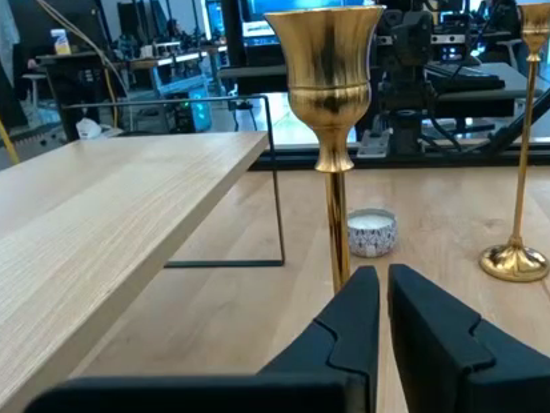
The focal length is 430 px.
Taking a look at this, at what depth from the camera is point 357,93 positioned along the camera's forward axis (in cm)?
11.1

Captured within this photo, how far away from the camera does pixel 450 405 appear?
0.060 meters

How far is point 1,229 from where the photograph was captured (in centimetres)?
25.7

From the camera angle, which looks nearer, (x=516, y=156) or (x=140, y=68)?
(x=516, y=156)

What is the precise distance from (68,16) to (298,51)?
16.644 feet

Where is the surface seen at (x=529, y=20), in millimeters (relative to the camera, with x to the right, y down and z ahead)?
(204, -150, 318)

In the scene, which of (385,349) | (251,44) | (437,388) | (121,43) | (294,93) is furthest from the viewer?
(121,43)

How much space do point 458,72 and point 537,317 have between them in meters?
0.783

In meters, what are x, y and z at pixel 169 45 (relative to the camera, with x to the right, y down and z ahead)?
(-1.171, -1.826, 5.099)

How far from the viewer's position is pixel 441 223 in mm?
516

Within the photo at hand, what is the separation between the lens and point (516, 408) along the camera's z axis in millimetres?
41

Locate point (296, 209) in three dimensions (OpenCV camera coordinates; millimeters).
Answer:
(32, 5, 610)

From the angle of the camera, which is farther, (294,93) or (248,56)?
(248,56)

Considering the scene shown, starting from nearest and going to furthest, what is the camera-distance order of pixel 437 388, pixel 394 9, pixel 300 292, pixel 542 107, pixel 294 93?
pixel 437 388, pixel 294 93, pixel 300 292, pixel 394 9, pixel 542 107

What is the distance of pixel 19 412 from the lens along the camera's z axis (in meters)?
0.133

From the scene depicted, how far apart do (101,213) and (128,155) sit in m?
0.134

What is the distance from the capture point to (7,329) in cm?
16.5

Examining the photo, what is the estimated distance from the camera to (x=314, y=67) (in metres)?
0.108

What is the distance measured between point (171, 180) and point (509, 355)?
0.272 metres

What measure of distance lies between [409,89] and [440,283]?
1.240 feet

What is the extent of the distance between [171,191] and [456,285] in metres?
0.275

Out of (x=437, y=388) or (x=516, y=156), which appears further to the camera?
(x=516, y=156)

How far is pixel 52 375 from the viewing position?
145mm
